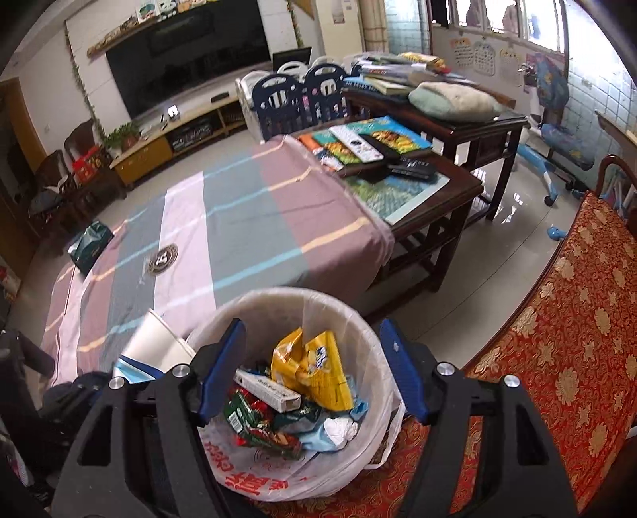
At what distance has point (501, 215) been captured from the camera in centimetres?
98.1

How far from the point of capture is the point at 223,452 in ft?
0.759

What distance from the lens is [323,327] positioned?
33.3 centimetres

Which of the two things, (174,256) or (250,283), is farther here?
(174,256)

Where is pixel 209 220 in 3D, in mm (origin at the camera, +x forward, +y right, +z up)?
(498, -233, 85)

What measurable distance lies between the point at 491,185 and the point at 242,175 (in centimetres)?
134.0

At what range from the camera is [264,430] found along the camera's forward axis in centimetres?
26.0

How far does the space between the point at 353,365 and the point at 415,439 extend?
15.9 centimetres

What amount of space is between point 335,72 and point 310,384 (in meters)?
1.870

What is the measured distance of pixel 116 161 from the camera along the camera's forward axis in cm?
168.4

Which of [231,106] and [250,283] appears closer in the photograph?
[250,283]

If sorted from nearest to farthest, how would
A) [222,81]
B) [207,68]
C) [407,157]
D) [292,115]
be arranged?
1. [407,157]
2. [292,115]
3. [207,68]
4. [222,81]

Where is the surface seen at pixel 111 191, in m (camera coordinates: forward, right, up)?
(2.075, -2.429, 0.796)

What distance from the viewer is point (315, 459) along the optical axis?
0.270 meters

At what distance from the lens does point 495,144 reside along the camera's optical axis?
585 millimetres

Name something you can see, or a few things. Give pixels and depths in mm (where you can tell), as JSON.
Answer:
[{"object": "small white box", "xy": [267, 390], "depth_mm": 290}, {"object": "yellow snack bag", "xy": [310, 368], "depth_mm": 307}, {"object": "bin", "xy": [294, 301], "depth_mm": 334}, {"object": "green tissue pack", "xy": [89, 245]}, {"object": "striped cloth", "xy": [239, 222], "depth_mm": 468}, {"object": "crumpled white tissue", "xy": [340, 428], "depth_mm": 260}]

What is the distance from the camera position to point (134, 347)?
158 millimetres

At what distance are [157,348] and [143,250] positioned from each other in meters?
0.434
